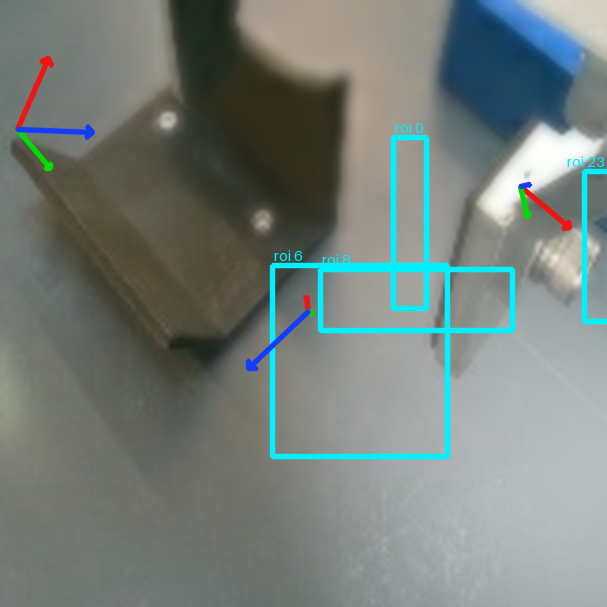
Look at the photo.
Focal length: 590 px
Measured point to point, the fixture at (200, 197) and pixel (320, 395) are 10.2cm apart.
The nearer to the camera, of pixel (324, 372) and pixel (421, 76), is pixel (324, 372).
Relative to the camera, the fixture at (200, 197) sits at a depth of 30.2cm.
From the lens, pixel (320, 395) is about 26.4cm away.
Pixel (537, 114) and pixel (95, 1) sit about 28.0cm from each other.
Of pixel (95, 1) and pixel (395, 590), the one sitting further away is pixel (95, 1).
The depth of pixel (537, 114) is 31.0cm.
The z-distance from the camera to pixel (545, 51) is 29.1cm.
